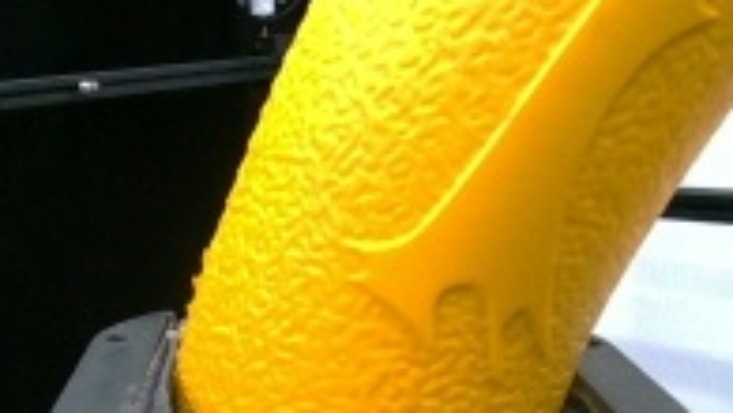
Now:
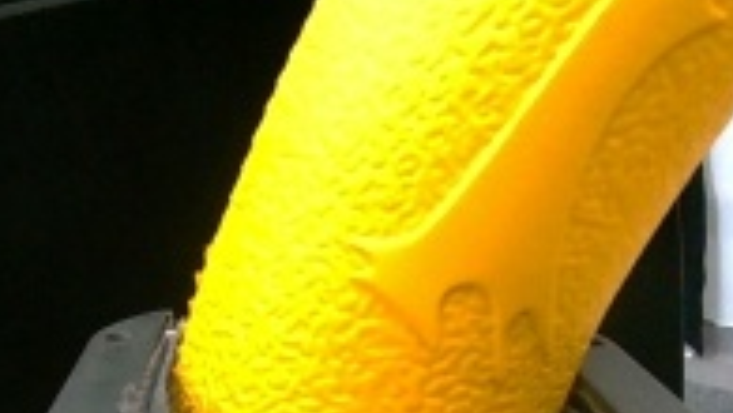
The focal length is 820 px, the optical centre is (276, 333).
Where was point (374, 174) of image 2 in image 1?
moved
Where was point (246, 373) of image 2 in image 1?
moved
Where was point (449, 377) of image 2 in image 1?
moved
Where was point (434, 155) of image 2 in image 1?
moved
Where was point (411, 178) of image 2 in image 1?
moved
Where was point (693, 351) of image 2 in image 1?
out of view
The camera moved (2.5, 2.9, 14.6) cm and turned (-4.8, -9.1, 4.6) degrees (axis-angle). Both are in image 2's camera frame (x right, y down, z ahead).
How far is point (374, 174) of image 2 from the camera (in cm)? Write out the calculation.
Match in image 1: it moved, so can't triangulate
Depth by eye ≈ 6.8 cm
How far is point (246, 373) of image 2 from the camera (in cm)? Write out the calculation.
Match in image 1: it moved, so can't triangulate
Depth by eye ≈ 7.6 cm
